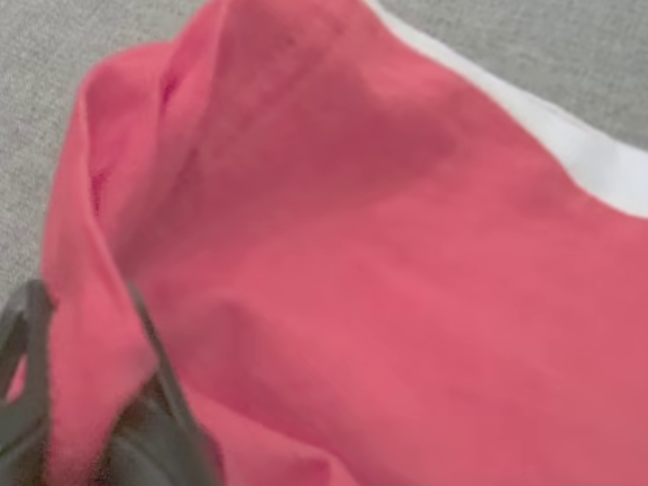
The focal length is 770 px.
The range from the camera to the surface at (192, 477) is 70 mm.
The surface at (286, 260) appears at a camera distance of 145 mm.
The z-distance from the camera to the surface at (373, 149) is 157 mm.
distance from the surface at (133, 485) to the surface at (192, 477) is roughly 5 mm
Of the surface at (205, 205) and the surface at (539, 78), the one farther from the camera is the surface at (539, 78).
